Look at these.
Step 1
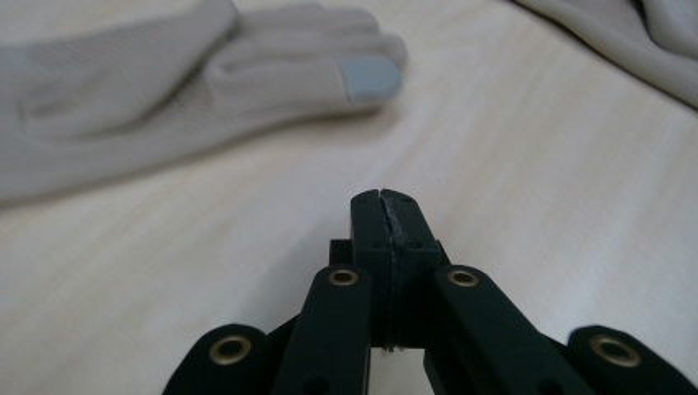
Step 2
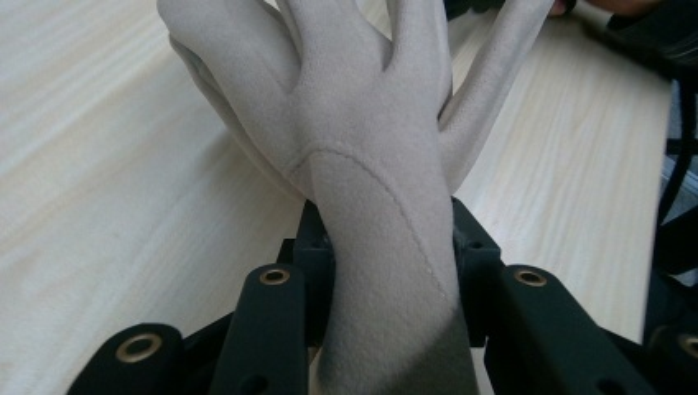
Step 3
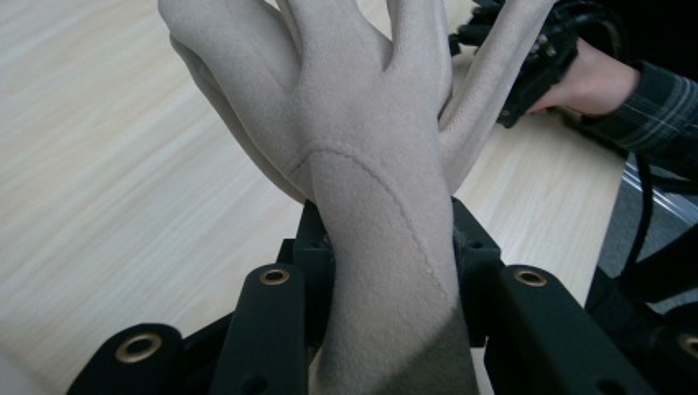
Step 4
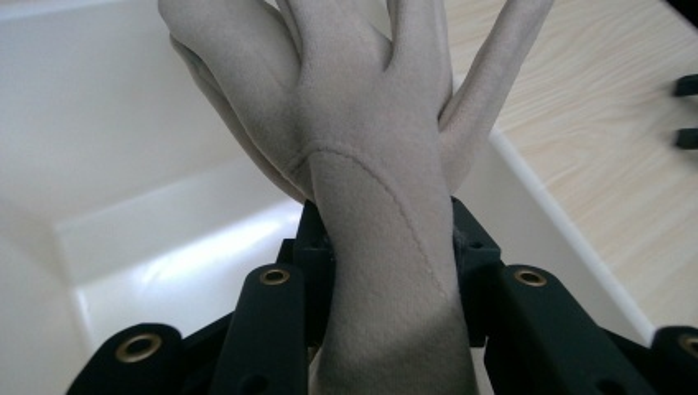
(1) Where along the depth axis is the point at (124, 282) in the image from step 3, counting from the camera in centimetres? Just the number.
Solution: 24.5
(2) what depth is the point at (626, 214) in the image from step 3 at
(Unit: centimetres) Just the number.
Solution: 107.7
